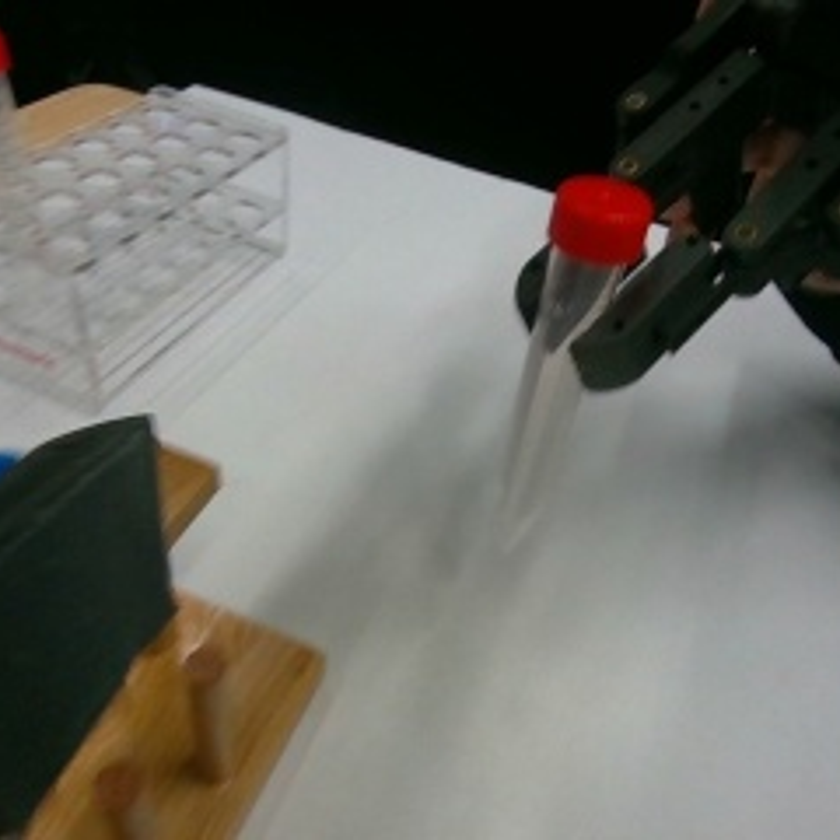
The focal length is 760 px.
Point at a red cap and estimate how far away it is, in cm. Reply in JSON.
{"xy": [603, 208], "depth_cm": 15.7}
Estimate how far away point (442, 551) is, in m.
0.29
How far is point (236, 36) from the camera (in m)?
1.07
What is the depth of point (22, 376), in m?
0.32
